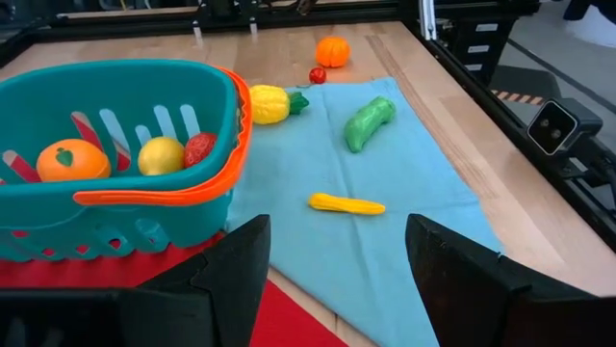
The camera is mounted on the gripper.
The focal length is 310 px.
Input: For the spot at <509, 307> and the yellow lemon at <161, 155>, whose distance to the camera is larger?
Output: The yellow lemon at <161, 155>.
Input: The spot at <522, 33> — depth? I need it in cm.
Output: 284.7 centimetres.
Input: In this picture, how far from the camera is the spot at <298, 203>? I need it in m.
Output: 0.287 metres.
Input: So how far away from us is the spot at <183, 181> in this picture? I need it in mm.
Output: 182 millimetres.
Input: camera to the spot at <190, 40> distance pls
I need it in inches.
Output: 23.1 inches.
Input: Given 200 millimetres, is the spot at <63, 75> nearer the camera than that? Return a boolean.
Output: False
